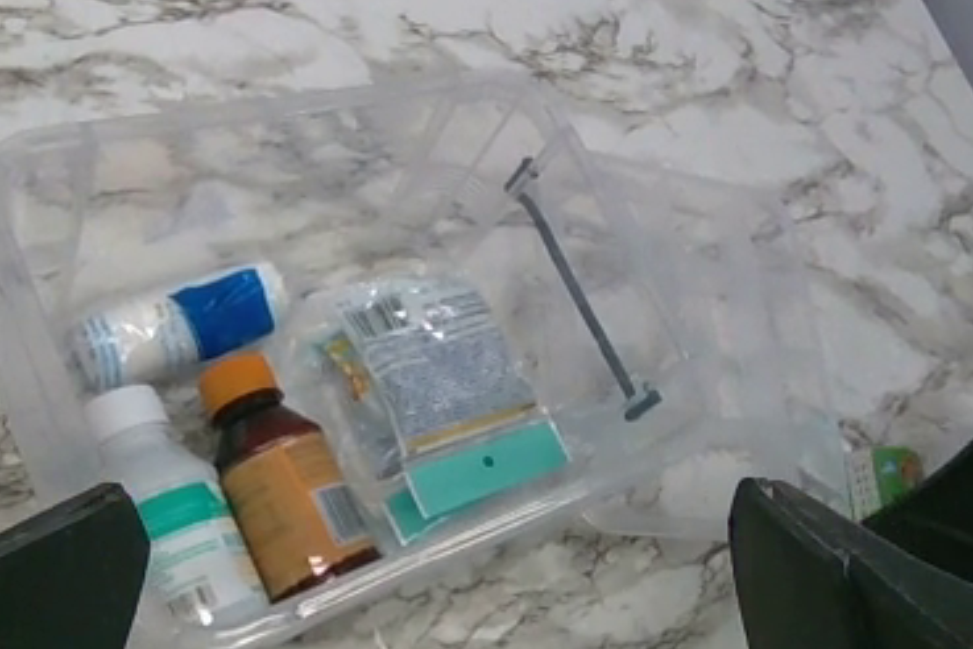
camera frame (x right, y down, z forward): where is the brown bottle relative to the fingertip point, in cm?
(-6.3, 2.4, 22.1)

